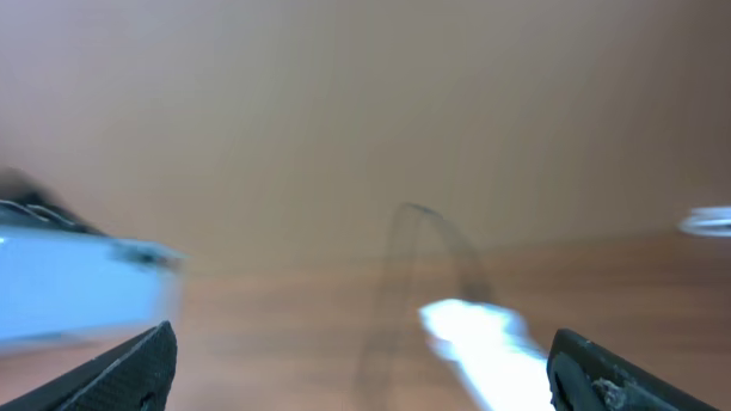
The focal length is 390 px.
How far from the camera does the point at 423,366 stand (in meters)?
0.417

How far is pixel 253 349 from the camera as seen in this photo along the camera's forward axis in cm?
51.3

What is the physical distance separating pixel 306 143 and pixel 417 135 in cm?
18.5

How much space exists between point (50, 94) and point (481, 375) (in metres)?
0.862

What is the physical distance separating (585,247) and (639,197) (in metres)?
0.105

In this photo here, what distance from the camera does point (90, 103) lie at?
2.294ft

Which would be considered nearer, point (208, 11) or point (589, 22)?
point (589, 22)

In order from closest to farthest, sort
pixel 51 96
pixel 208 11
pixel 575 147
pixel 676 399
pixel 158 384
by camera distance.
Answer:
pixel 676 399 < pixel 158 384 < pixel 575 147 < pixel 208 11 < pixel 51 96

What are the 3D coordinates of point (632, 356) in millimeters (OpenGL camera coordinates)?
(255, -144, -369)

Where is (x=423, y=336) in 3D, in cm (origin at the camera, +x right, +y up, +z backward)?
(7.0, -15.8, -46.7)

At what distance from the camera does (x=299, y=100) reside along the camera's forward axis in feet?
2.054

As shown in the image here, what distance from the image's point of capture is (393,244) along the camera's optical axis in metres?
0.676

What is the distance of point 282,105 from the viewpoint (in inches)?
24.96

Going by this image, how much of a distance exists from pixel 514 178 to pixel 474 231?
106 millimetres

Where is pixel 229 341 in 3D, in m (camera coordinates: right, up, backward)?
(-0.192, -0.192, -0.546)

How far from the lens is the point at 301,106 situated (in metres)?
0.629

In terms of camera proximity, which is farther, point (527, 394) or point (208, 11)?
point (208, 11)

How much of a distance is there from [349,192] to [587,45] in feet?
1.334

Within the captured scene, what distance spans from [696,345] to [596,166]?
0.281 metres

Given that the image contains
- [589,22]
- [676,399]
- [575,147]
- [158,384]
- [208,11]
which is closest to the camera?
[676,399]

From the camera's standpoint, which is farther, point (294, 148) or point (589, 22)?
point (294, 148)

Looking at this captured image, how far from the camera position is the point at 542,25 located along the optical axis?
1.722 feet

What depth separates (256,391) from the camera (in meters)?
0.434
